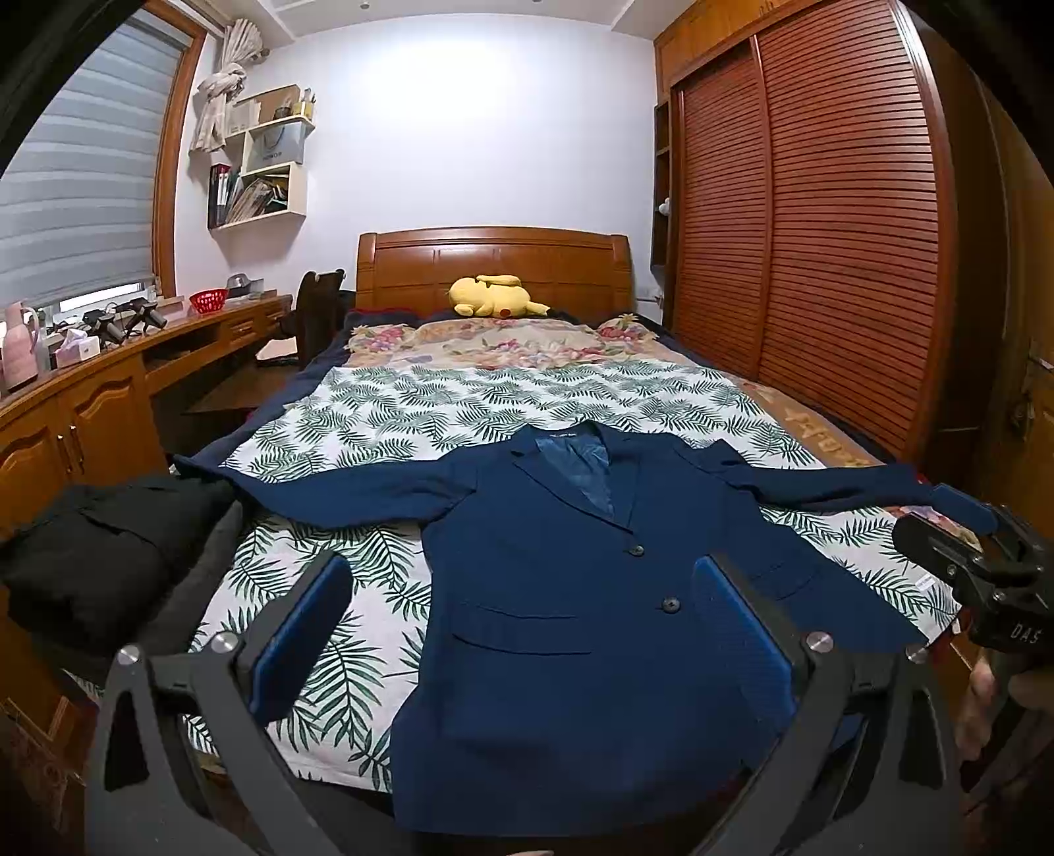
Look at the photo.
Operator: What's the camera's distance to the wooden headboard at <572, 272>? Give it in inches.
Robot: I'd estimate 78.5 inches.
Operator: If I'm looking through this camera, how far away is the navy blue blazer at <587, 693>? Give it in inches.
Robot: Its depth is about 10.9 inches.
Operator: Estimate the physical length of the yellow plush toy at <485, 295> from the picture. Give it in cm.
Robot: My estimate is 37.8 centimetres.
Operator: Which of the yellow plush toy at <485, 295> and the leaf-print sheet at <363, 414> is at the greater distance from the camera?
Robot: I think the yellow plush toy.
